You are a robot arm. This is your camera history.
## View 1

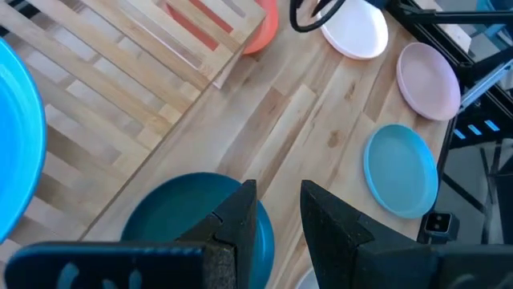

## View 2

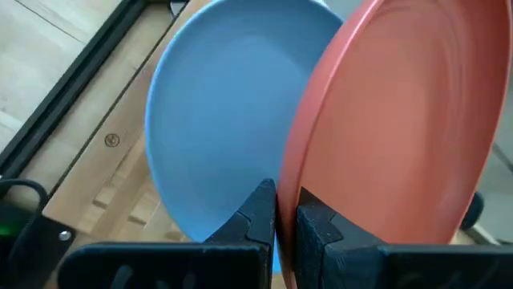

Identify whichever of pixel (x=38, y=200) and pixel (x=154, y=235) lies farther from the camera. Pixel (x=38, y=200)
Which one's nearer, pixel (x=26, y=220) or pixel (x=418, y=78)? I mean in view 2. Pixel (x=418, y=78)
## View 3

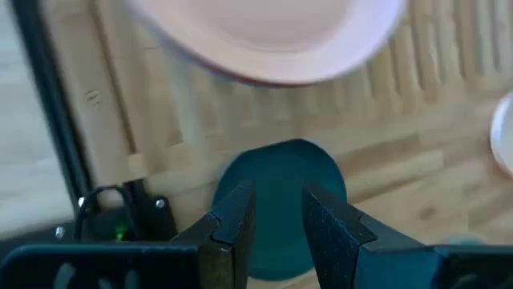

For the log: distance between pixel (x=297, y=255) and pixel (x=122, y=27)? Around 35.6 centimeters
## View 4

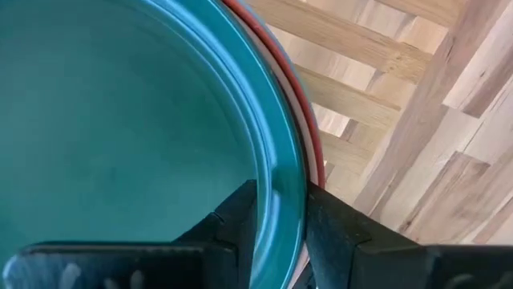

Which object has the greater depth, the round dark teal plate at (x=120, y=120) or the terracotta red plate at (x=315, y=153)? The round dark teal plate
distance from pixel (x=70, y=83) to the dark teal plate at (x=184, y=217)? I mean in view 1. Around 22.4 centimeters
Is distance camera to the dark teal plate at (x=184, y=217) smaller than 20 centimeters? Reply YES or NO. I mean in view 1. NO
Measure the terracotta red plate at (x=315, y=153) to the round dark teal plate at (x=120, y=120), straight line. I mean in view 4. Around 9.0 centimeters
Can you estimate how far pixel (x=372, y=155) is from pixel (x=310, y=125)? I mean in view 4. Around 6.5 centimeters
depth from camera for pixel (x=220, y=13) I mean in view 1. Around 25.9 centimeters
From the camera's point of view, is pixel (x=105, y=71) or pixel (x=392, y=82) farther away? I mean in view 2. Pixel (x=105, y=71)
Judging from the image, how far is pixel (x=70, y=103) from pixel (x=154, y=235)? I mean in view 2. Around 21.2 centimeters
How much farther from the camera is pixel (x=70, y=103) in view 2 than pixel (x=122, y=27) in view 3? 12.8 centimeters
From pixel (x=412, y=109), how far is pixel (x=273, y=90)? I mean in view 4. Around 26.1 centimeters
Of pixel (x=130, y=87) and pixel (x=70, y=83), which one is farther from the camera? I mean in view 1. Pixel (x=70, y=83)
